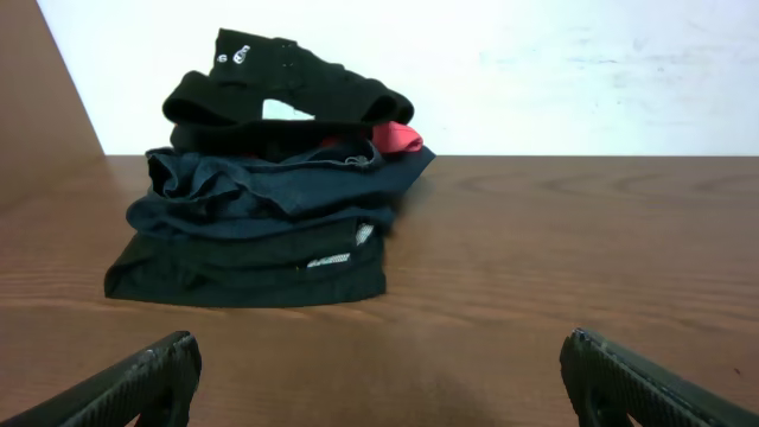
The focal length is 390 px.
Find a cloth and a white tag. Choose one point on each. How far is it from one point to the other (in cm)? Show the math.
Cloth: pixel (202, 273), depth ≈ 34.7 cm
White tag: pixel (278, 112), depth ≈ 34.8 cm
Offset in the image plane ≈ 16.1 cm
Depth offset = 34.8 - 34.7 = 0.1 cm
Total distance = √(offset in the image plane² + depth offset²) = √(16.1² + 0.1²) = 16.1 cm
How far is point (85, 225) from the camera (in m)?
0.47
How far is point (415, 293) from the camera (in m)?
0.35
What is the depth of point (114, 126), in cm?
62.6
